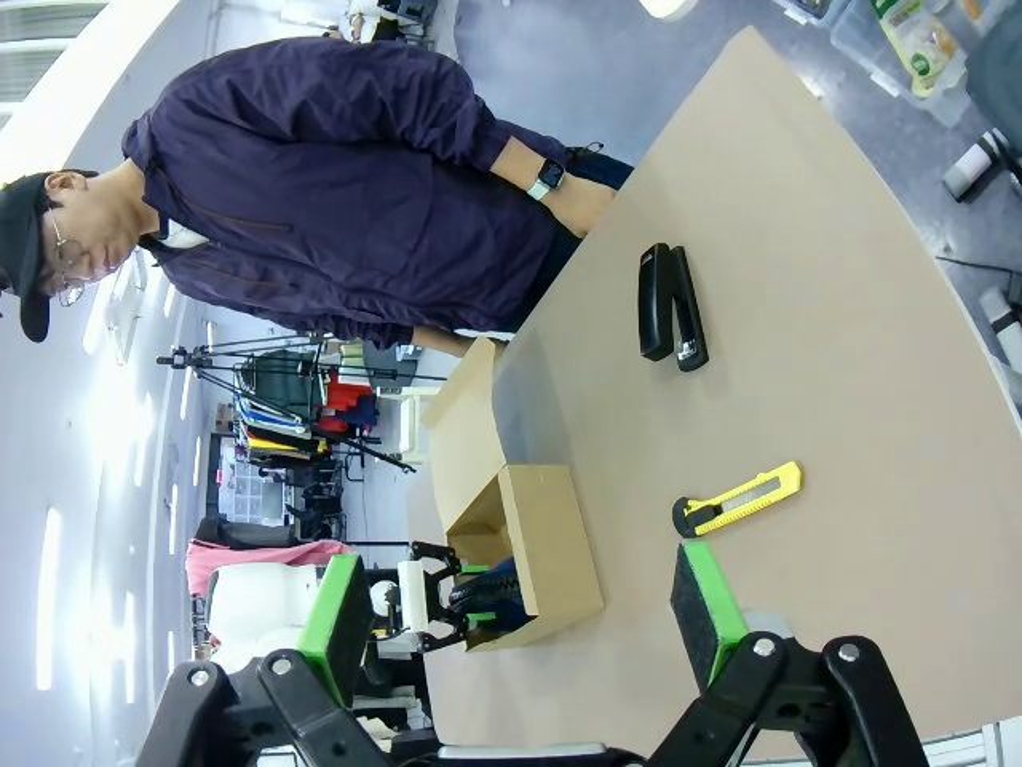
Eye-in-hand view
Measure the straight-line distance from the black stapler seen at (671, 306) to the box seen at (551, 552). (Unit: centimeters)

29.8 centimeters

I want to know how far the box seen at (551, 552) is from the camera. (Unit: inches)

24.6 inches

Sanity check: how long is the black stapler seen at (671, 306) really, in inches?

4.5 inches

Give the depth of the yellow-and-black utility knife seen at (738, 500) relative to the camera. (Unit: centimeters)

44.4 centimeters

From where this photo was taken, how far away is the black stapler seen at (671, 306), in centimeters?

50.6 centimeters

